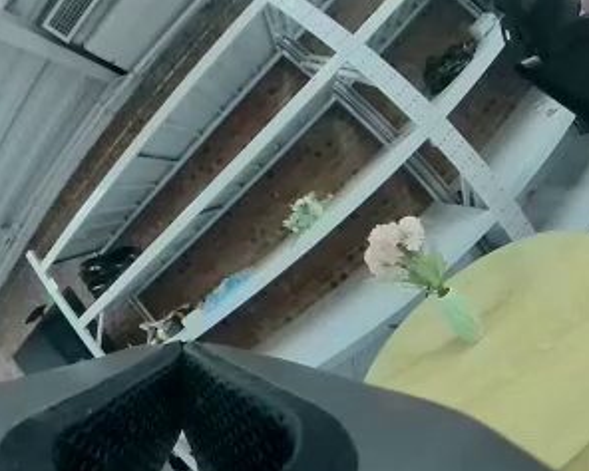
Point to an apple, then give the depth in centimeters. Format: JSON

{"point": null, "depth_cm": null}

distance camera the surface at 221,251
[centimeters] Format: JSON

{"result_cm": 194}

Are the camera and the flowers at 402,245 less than 30 cm apart? Format: JSON

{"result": false}

Compute the depth of the surface at 249,132 in camera coordinates. [centimeters] Format: JSON

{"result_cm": 180}

